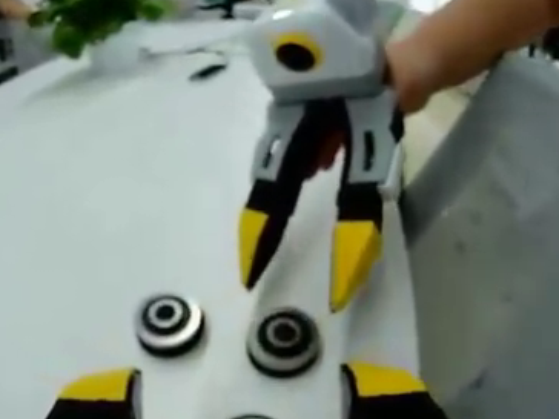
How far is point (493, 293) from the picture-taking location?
190 millimetres

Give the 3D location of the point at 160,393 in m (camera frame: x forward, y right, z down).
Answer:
(0.154, -0.064, 0.104)

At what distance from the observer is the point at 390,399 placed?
8.0 cm

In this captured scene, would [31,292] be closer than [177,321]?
No

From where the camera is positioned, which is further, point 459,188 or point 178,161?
point 178,161

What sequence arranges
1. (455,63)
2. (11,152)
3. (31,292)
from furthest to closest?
(11,152) > (455,63) > (31,292)

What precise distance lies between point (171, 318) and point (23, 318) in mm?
122

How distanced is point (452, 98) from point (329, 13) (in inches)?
139.41

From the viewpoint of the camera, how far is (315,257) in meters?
0.249

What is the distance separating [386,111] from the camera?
0.590 ft

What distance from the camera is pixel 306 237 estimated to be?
0.266 meters

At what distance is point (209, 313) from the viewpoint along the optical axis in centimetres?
20.2

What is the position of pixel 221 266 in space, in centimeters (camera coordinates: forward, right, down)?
(23.5, -4.2, 4.2)

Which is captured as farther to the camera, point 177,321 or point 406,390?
point 177,321

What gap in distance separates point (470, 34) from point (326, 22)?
16.9 cm

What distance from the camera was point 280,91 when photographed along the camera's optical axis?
204 mm

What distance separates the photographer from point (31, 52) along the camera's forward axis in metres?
1.563

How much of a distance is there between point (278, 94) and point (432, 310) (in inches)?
8.04

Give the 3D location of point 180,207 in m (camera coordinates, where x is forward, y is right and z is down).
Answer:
(0.286, -0.089, -0.002)

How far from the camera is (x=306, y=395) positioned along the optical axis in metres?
0.163

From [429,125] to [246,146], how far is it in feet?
7.167

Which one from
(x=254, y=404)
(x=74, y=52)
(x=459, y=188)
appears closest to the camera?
(x=254, y=404)

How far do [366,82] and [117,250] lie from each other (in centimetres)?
22.0
